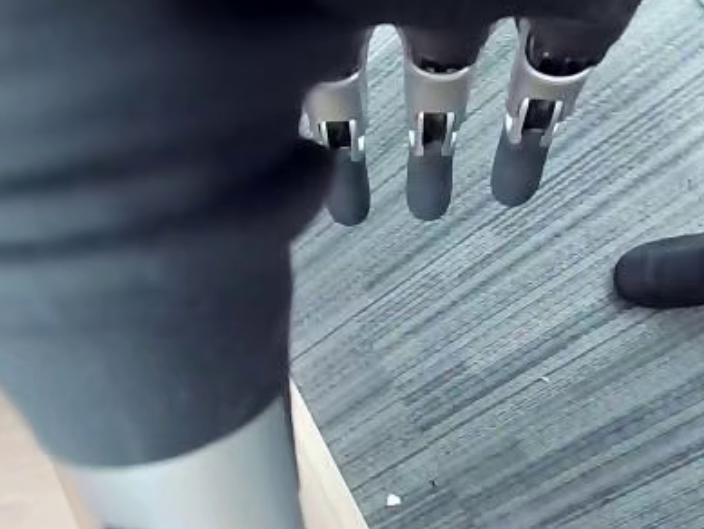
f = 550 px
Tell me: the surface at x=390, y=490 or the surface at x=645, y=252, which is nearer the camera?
Of the surface at x=390, y=490 and the surface at x=645, y=252, the shallower in depth is the surface at x=645, y=252.
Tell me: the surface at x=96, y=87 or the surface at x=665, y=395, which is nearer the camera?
Of the surface at x=96, y=87 and the surface at x=665, y=395, the shallower in depth is the surface at x=96, y=87.
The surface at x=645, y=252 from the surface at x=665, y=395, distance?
The real-world distance between the surface at x=645, y=252 and the surface at x=665, y=395 is approximately 142 millimetres.
